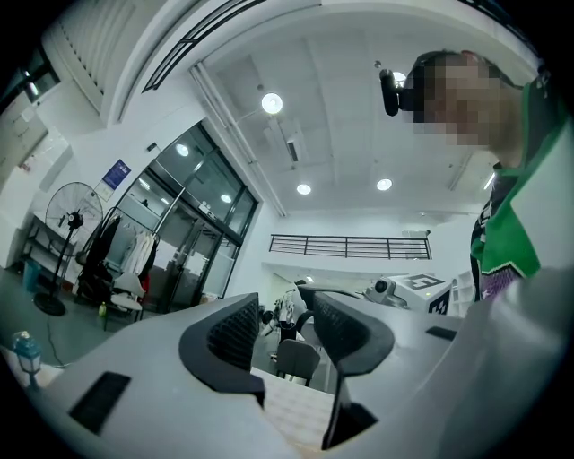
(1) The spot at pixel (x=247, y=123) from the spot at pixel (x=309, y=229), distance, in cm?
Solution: 488.5
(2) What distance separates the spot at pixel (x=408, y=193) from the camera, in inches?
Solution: 193.6
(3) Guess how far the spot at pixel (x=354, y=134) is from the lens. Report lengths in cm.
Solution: 384.8
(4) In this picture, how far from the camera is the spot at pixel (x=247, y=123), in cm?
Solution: 396.7
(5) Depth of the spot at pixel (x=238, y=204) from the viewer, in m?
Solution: 4.849
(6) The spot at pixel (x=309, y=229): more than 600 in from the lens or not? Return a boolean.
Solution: False
